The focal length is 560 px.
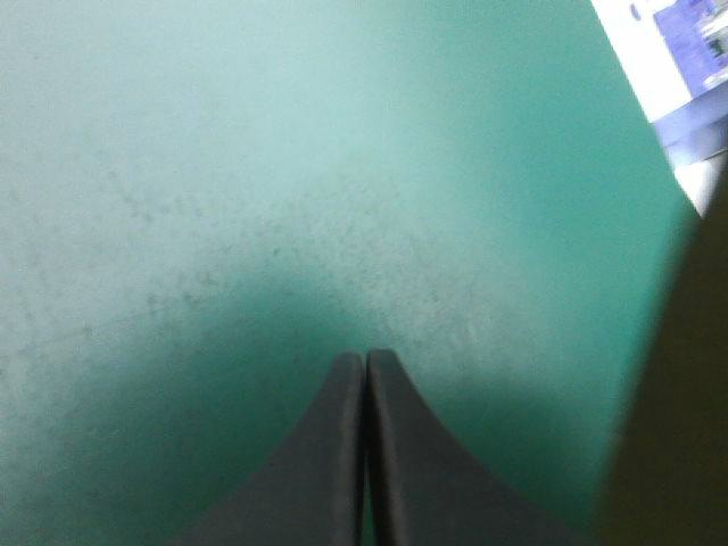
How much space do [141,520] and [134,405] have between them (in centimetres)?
5.3

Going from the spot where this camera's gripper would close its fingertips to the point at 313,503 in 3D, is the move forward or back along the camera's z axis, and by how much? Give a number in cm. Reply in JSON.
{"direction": "back", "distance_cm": 5.3}

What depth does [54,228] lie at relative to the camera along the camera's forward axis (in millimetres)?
285

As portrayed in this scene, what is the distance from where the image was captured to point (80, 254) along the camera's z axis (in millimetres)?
289

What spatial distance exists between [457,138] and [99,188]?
0.316m

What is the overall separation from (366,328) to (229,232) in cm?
11.3

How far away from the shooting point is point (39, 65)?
1.001 ft

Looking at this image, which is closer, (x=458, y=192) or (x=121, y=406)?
(x=121, y=406)

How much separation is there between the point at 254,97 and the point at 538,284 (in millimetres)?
291

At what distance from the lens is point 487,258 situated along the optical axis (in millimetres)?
477

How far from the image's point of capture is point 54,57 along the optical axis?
31.1 centimetres

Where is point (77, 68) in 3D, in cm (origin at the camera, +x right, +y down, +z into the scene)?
(-15.7, -9.9, 31.7)

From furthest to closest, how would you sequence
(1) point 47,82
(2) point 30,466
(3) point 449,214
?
(3) point 449,214, (1) point 47,82, (2) point 30,466

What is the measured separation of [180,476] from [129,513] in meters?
0.028

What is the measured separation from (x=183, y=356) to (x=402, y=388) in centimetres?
22.9

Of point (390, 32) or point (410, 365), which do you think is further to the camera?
point (390, 32)

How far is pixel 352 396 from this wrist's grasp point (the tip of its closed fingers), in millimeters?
22

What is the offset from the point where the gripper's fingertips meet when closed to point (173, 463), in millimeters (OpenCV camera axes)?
(-94, 78, 163)

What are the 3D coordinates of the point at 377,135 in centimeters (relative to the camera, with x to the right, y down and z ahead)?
(1.4, -8.8, 45.1)

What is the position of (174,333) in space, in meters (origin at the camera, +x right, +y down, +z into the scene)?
(-0.100, 0.048, 0.305)

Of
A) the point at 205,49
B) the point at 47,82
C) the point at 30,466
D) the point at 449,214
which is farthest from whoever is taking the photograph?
the point at 449,214

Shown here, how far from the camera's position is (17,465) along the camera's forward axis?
24.6cm

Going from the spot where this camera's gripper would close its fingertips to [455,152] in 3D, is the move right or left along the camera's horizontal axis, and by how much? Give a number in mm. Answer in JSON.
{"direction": "right", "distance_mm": 84}

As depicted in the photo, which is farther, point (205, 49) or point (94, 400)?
point (205, 49)

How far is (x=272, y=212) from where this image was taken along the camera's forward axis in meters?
0.368

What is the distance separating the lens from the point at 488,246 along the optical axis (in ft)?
1.584

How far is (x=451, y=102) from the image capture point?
1.722 ft
